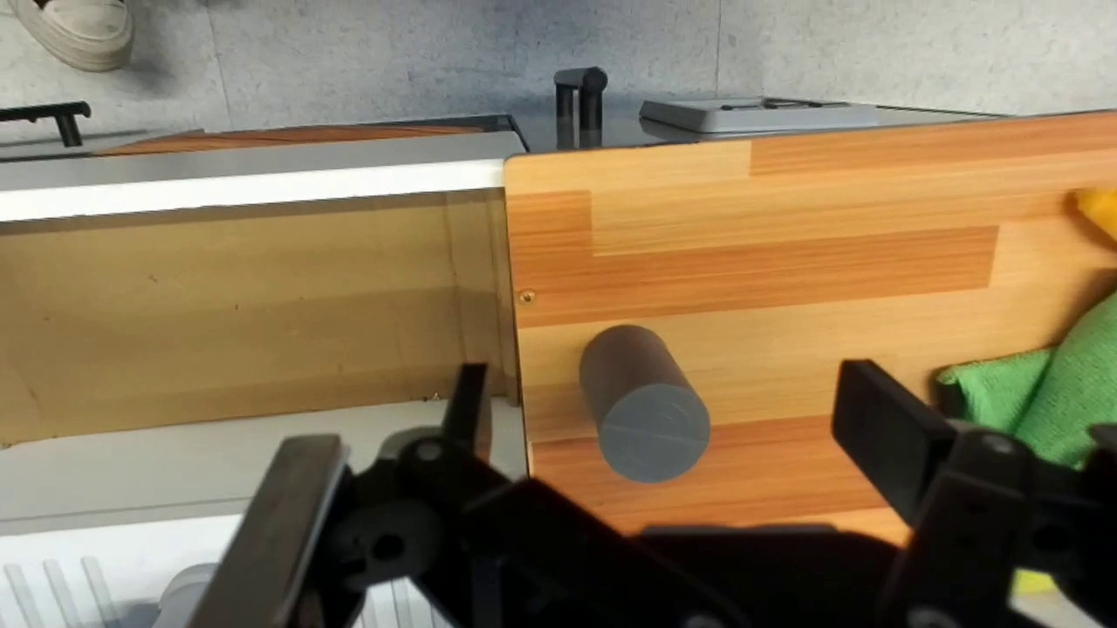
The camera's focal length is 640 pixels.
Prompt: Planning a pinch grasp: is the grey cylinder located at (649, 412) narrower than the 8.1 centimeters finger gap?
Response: Yes.

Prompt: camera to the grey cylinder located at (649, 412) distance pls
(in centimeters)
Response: 23.8

